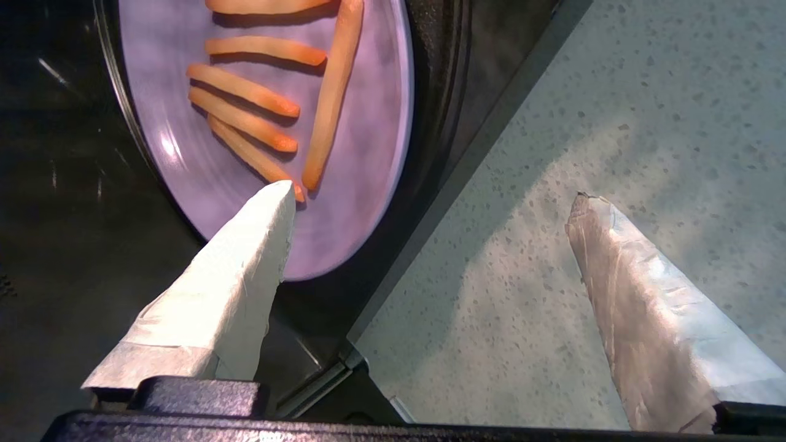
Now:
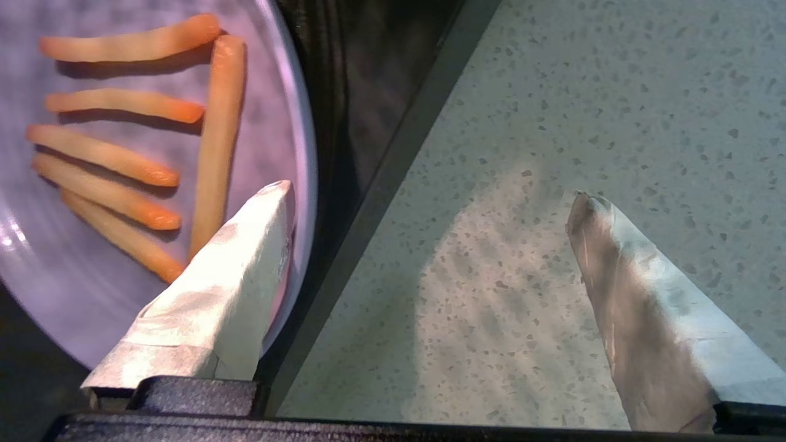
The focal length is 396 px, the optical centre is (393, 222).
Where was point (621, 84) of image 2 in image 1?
[736, 41]
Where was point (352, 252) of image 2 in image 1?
[454, 187]
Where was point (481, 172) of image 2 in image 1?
[578, 124]
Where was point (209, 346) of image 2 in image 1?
on the gripper
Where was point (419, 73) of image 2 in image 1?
[539, 27]
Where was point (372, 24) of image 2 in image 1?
out of view
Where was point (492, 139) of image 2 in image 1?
[593, 93]
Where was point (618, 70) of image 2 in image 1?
[735, 27]
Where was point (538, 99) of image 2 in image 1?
[645, 56]
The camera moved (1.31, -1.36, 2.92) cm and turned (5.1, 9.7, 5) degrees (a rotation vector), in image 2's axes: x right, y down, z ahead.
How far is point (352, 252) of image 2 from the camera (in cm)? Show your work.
Match in image 1: (454, 187)
Lens distortion: small
Without the rotation = (454, 187) rotated by (-5.1, -9.7, -5) degrees = (385, 220)
Disparity in x = 385 - 352 = 33 px
Pixels from centre = 385 - 393 = -8 px
Depth = (focal length * move right - pixels from centre * move ahead) / disparity = (396 * 1.31 - (-8) * 2.92) / 33 = (518.76 - (-23.36)) / 33 = 542.12 / 33 = 16.4 cm
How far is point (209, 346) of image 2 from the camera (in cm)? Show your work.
Match in image 1: it moves with the camera, so can't triangulate
Depth: about 7.3 cm
